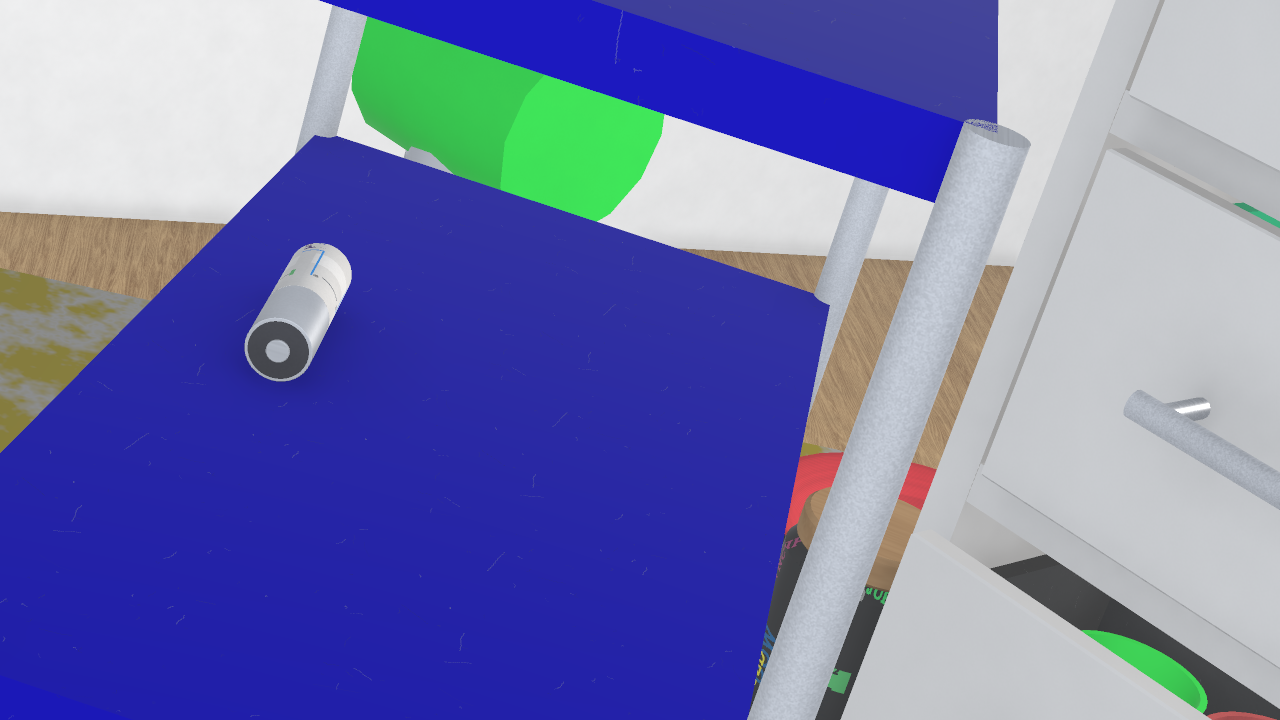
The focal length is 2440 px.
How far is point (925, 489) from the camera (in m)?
1.33
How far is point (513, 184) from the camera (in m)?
1.09
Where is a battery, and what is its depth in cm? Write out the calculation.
Location: (298, 312)
Endpoints: (269, 296), (327, 326)
Apparent size = √((327 - 269)² + (326 - 296)²) = 65 px
Physical size ≈ 2.0 cm
Distance = focal length · physical size / apparent size = 2440 · 2.0 / 65 = 75.1 cm
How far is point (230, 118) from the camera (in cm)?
358.0
